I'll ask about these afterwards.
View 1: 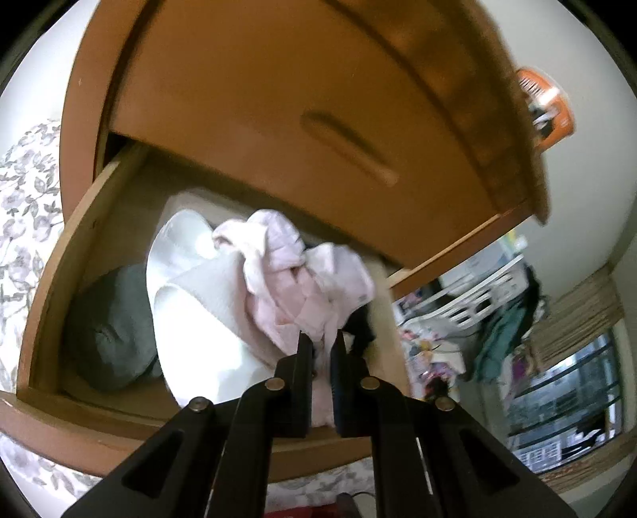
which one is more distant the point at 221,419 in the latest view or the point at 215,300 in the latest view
point at 215,300 in the latest view

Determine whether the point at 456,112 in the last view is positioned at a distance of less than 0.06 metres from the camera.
No

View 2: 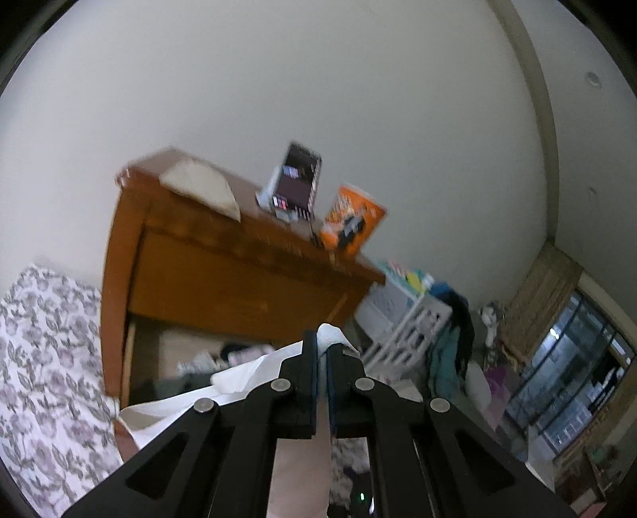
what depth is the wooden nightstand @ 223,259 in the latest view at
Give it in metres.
0.336

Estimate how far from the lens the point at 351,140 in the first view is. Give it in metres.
0.162

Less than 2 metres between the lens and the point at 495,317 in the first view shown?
Yes

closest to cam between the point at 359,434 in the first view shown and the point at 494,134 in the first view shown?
point at 359,434 in the first view shown

